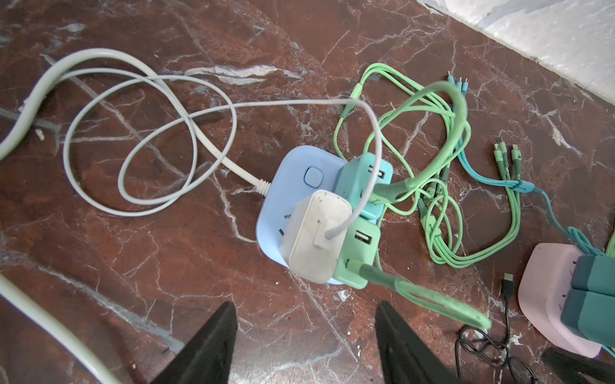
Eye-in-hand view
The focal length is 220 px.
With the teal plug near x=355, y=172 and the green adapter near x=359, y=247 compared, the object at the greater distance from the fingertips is the teal plug.
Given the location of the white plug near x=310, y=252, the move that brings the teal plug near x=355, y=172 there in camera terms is 3.2 centimeters to the left, 4.3 centimeters down and 3.3 centimeters back.
